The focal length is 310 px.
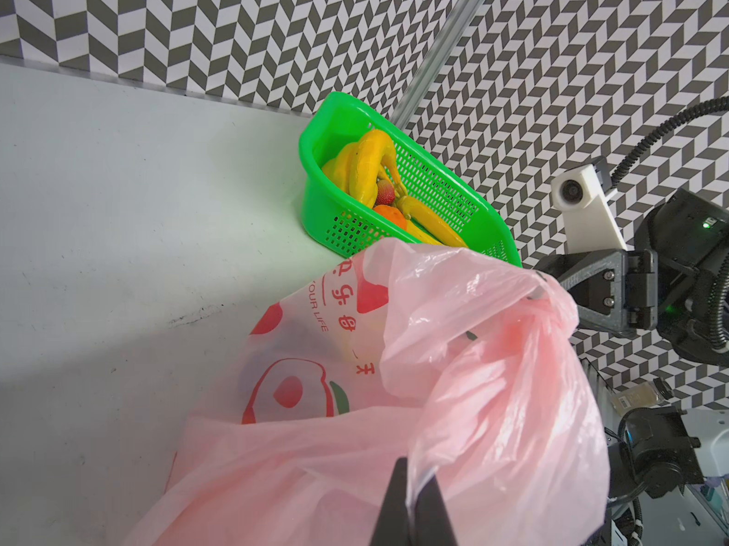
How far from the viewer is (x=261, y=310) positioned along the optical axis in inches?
12.67

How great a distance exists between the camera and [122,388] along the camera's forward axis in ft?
0.763

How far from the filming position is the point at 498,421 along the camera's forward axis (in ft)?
0.293

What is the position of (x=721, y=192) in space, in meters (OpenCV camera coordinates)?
(0.621, -0.136, 0.472)

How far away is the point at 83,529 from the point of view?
0.604 ft

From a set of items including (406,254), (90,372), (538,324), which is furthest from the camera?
(90,372)

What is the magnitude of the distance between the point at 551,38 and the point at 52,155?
0.763 meters

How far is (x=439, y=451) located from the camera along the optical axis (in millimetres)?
80

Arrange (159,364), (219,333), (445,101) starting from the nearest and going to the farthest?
(159,364)
(219,333)
(445,101)

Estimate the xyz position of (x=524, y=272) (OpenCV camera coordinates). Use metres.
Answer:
(0.067, 0.000, 0.121)

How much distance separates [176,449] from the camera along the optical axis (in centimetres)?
22.3

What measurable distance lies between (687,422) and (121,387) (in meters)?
0.588

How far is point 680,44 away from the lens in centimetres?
47.7

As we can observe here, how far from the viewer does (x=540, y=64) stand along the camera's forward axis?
2.000 feet

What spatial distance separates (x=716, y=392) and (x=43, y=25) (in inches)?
44.25

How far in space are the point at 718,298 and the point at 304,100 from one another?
64.7 centimetres

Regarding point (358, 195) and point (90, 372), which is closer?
point (90, 372)

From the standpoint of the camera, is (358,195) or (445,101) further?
(445,101)

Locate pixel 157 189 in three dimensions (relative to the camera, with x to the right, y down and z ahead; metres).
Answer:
(-0.205, -0.076, 0.352)

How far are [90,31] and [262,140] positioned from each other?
0.183 metres

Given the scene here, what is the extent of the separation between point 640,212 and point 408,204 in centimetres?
46.1

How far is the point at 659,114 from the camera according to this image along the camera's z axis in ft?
1.670
